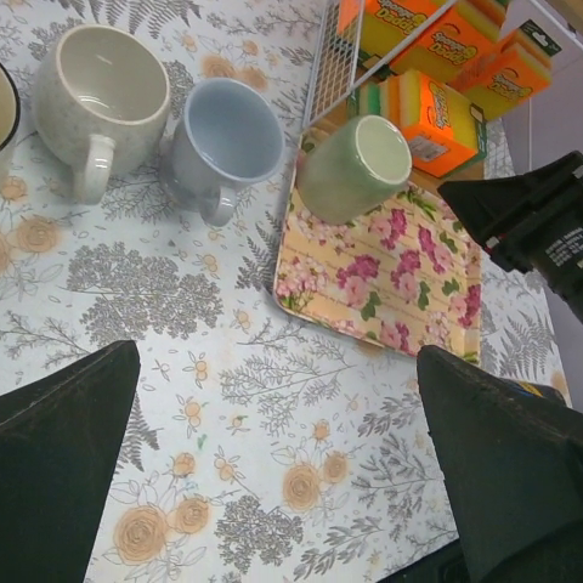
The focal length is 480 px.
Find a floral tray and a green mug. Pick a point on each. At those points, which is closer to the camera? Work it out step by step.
Floral tray: at (391, 278), depth ≈ 54.4 cm
Green mug: at (356, 169), depth ≈ 43.6 cm
Comparison: 43.6 < 54.4
Answer: green mug
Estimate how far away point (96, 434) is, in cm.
11.8
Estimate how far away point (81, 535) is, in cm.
11.0
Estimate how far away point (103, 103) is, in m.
0.383
